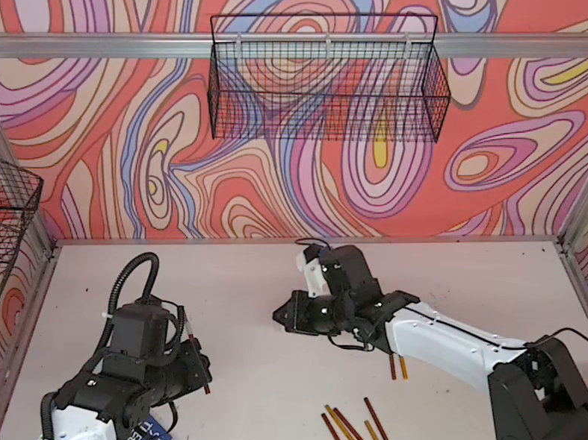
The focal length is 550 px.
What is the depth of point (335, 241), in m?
1.267
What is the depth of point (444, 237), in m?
1.271
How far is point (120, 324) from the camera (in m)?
0.622
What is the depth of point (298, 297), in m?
0.849
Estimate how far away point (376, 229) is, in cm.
125.4
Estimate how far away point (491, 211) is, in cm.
122.2
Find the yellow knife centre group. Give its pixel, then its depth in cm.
(327, 408), 96.7 cm
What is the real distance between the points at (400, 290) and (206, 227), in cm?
60.5
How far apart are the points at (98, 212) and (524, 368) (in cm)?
94.2
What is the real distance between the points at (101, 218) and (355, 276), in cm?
69.1
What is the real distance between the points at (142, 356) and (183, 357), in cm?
11.2
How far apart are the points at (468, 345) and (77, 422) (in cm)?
42.0
